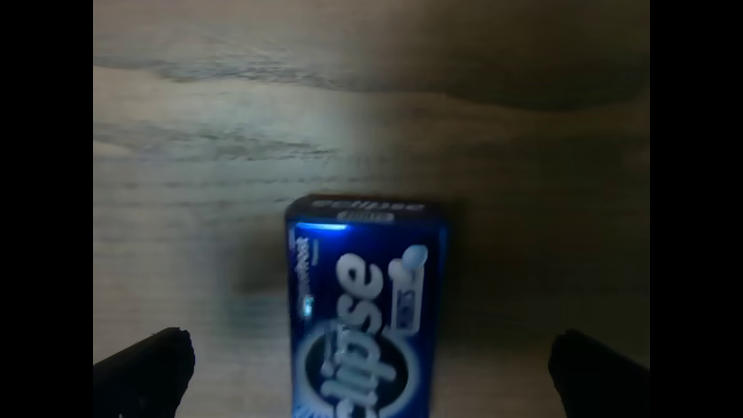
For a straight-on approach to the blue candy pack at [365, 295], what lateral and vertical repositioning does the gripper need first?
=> Approximately 3 mm left and 12 mm up.
